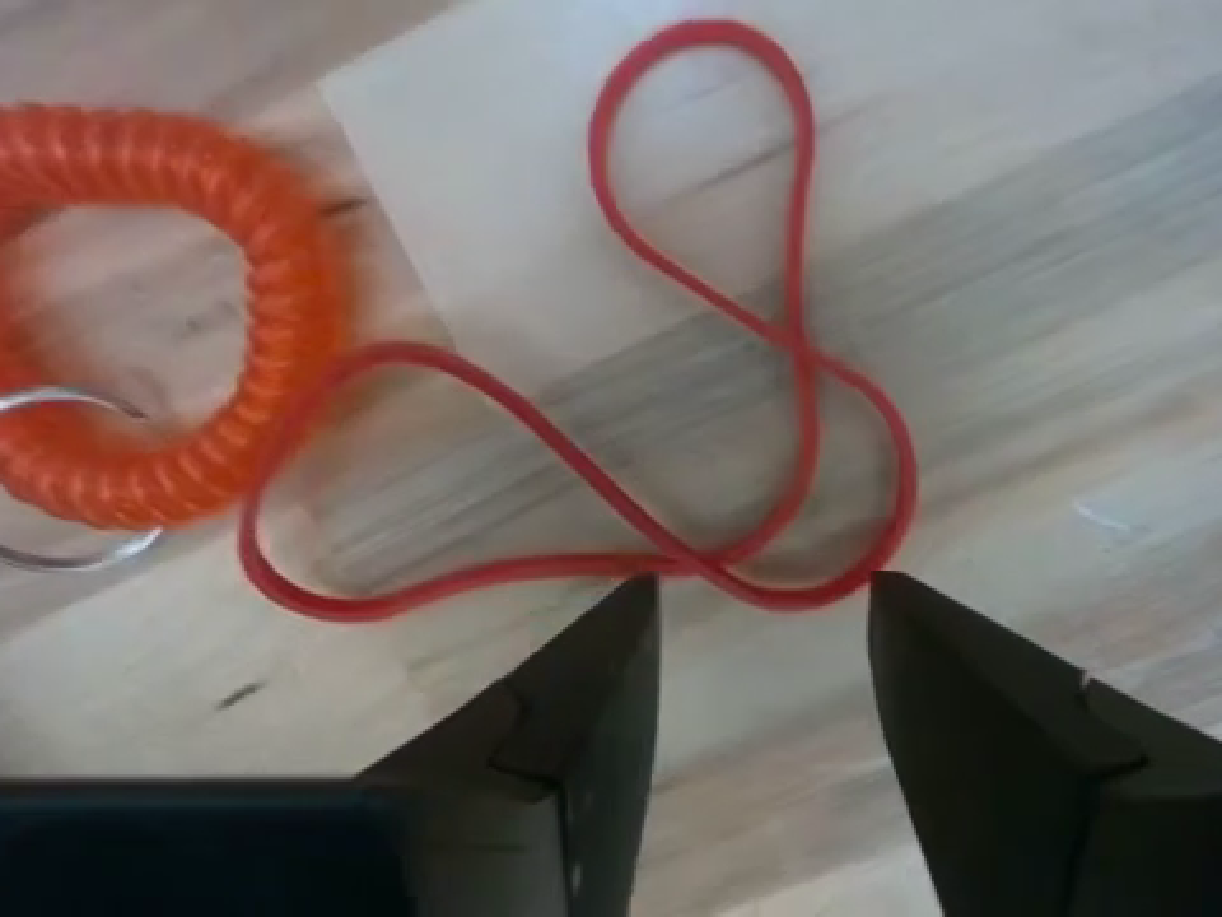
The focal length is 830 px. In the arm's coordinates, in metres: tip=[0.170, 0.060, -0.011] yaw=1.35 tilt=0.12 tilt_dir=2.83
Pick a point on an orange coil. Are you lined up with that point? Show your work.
Orange coil: at (11, 164)
Spot straight below the gripper: (770, 596)
Error right in the image ~ -0.087 m
Error up in the image ~ 0.056 m
Image right, in the arm's axes = (cos(yaw), sin(yaw)) = (cos(1.35), sin(1.35)) = (0.219, 0.976)
Image up, in the arm's axes = (-sin(yaw), cos(yaw)) = (-0.976, 0.219)
Move = error right * image right + error up * image up = -0.087 * (0.219, 0.976) + 0.056 * (-0.976, 0.219) = (-0.074, -0.073) m
Goal = tip + move = (0.170, 0.060) + (-0.074, -0.073) = (0.096, -0.013) m
Distance to move = sqrt((-0.074)**2 + (-0.073)**2) = 0.104 m
Lined up (within 0.02 m)? 0.104 >= 0.02, so no
